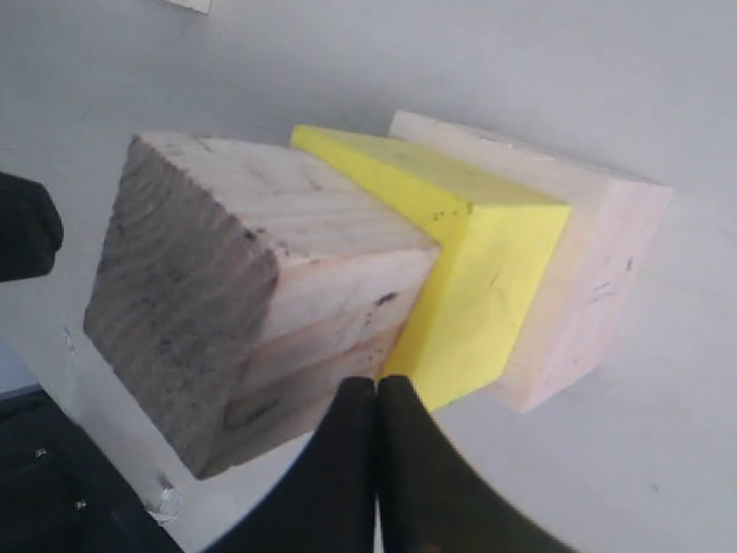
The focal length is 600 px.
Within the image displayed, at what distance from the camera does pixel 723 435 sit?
22.9 centimetres

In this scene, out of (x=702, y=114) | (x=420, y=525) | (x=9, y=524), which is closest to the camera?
(x=420, y=525)

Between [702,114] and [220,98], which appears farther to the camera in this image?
[220,98]

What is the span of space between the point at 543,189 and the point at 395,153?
48 millimetres

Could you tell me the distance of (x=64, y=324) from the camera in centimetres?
56.5

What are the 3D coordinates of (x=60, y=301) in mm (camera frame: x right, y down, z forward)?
(-290, 23, 568)

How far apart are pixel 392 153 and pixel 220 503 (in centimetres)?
35.0

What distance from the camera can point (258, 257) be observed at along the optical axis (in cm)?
10.1

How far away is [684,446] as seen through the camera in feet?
0.782

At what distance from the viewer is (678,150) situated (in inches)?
9.07

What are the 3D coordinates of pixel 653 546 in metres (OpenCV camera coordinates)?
(0.116, 0.109, 0.249)

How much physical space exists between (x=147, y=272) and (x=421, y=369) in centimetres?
6.7

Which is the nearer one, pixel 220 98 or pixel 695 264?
pixel 695 264

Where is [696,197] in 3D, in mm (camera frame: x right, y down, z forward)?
(124, -30, 228)

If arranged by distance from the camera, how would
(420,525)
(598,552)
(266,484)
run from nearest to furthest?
(420,525) < (598,552) < (266,484)

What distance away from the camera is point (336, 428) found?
0.308 ft

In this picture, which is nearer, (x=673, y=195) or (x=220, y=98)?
(x=673, y=195)

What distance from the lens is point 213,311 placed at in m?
0.109

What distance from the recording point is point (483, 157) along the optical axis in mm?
192

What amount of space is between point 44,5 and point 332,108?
1.245 feet

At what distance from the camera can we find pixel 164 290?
0.118 metres

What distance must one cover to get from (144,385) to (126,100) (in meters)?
0.410

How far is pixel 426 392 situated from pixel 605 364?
0.426 ft
